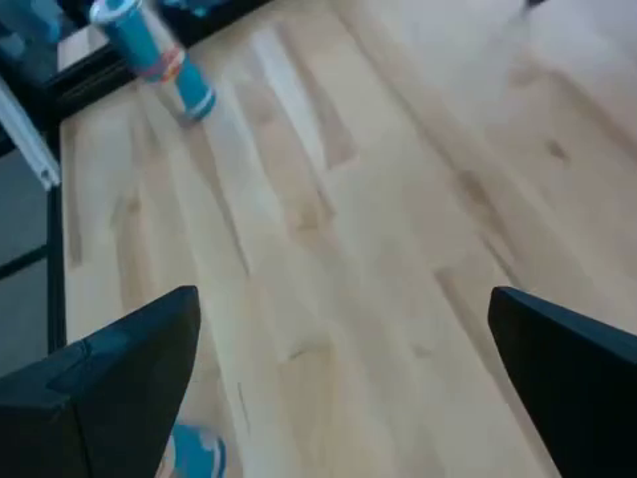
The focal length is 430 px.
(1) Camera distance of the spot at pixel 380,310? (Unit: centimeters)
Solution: 31.8
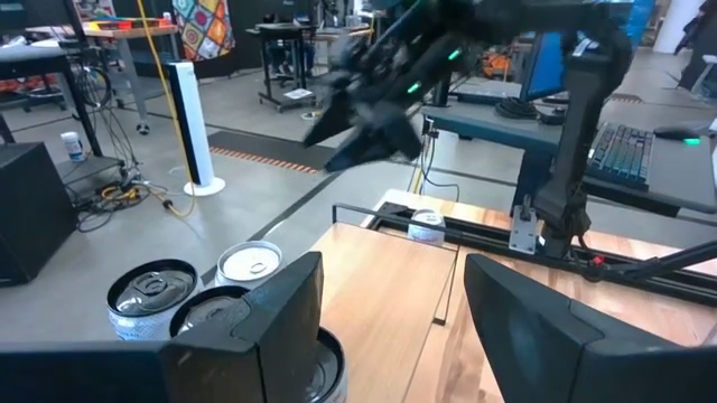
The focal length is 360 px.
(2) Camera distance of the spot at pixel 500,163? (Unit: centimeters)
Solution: 322.8
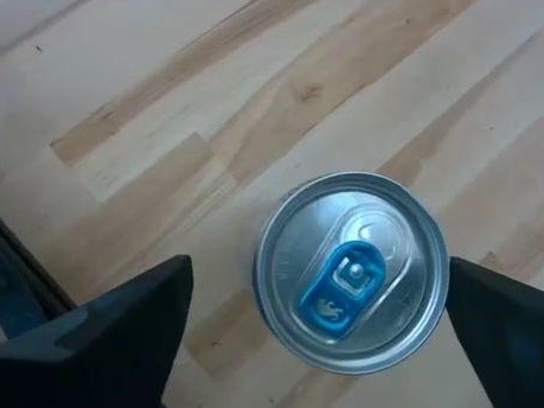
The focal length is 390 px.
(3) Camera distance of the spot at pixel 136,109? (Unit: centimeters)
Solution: 22.5
